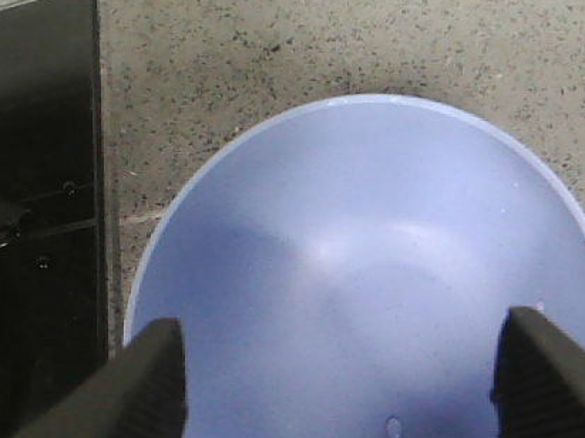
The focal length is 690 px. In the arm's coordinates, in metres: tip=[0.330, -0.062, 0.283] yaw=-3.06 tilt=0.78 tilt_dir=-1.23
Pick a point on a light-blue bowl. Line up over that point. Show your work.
Light-blue bowl: pixel (342, 263)
Where the gripper would land: (453, 411)
Offset right in the picture: about -0.039 m
Offset up in the picture: about 0.057 m
Picture right, in the arm's axes = (cos(yaw), sin(yaw)) = (cos(-3.06), sin(-3.06)) = (-0.997, -0.082)
Picture up, in the arm's axes = (-sin(yaw), cos(yaw)) = (0.082, -0.997)
Move = offset right * picture right + offset up * picture up = -0.039 * (-0.997, -0.082) + 0.057 * (0.082, -0.997) = (0.044, -0.054) m
Goal = tip + move = (0.330, -0.062) + (0.044, -0.054) = (0.374, -0.116) m
Distance to move = sqrt(0.044^2 + (-0.054)^2) = 0.070 m
Lined up before moving (within 0.02 m)? 0.070 >= 0.02, so no
